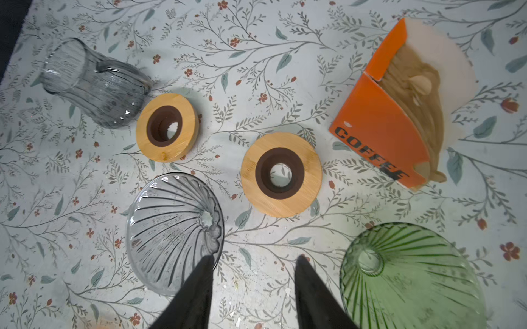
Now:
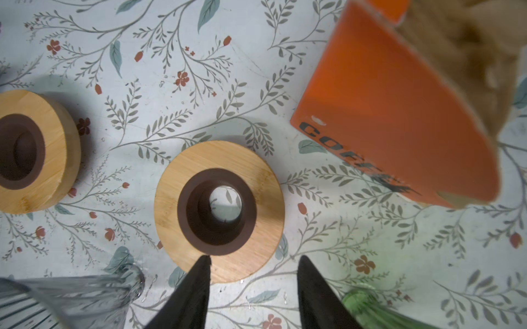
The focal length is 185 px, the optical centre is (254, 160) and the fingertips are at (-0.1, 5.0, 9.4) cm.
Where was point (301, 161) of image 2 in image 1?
[333, 154]
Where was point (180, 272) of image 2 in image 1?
[244, 216]
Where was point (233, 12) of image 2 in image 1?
[299, 64]
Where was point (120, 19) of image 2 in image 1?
[230, 61]
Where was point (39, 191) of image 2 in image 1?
[174, 149]
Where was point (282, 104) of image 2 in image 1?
[324, 118]
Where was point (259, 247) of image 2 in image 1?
[303, 197]
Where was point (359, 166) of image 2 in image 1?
[371, 159]
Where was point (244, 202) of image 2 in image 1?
[295, 172]
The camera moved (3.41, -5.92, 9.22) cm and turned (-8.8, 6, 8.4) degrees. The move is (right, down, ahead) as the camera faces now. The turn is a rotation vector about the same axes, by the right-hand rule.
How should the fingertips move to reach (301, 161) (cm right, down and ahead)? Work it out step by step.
Match in image 1: (333, 154)
Lens distortion: small
Without the rotation = (333, 154) rotated by (8.8, -6, -8.4) degrees = (309, 116)
Shift in y = 116 - 161 = -45 px
Pixels from centre = 116 - 160 = -44 px
Depth = (focal length * move down - pixels from centre * move ahead) / shift = (185 * (-5.92) - (-44) * 9.22) / (-45) = (-1095.2 - (-405.68)) / (-45) = -689.52 / (-45) = 15.3 cm
Right of the camera = (x - centre x) * depth / focal length = (301 - 254) * 15.3 / 185 = 3.9 cm
Down from the camera = (y - centre y) * depth / focal length = (161 - 160) * 15.3 / 185 = 0.1 cm
Offset = (right, down, depth) - fingertips = (3.9, 0.1, 15.3) - (-0.1, 5.0, 9.4) = (4.0, -4.9, 5.9) cm
Between the fingers? no
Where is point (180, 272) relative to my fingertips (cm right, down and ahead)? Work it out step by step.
Match in image 1: (244, 216)
Lens distortion: small
Without the rotation = (244, 216) rotated by (8.8, -6, -8.4) degrees = (231, 189)
Shift in y = 189 - 272 = -83 px
Pixels from centre = 189 - 160 = 29 px
Depth = (focal length * move down - pixels from centre * move ahead) / shift = (185 * (-5.92) - 29 * 9.22) / (-83) = (-1095.2 - 267.38) / (-83) = -1362.58 / (-83) = 16.4 cm
Right of the camera: about -6.6 cm
Down from the camera: about 9.3 cm
Offset = (right, down, depth) - fingertips = (-6.6, 9.3, 16.4) - (-0.1, 5.0, 9.4) = (-6.5, 4.3, 7.0) cm
Between the fingers? no
